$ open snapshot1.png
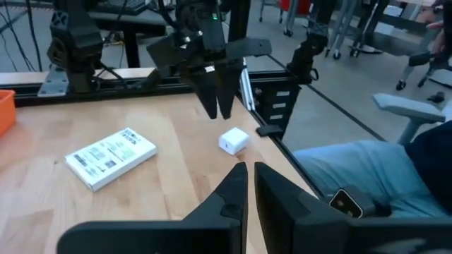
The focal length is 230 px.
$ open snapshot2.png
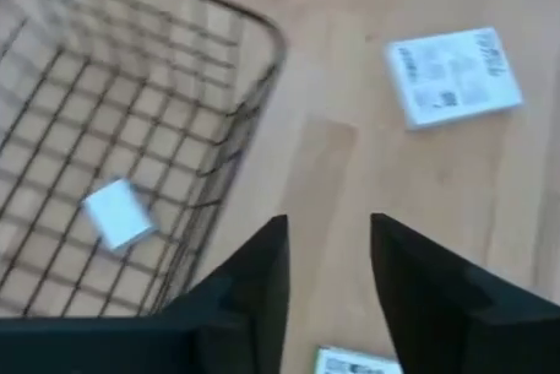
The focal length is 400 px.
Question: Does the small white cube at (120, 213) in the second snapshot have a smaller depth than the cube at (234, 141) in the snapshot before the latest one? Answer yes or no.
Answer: yes

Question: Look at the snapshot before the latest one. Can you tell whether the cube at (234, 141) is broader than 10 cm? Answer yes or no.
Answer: no

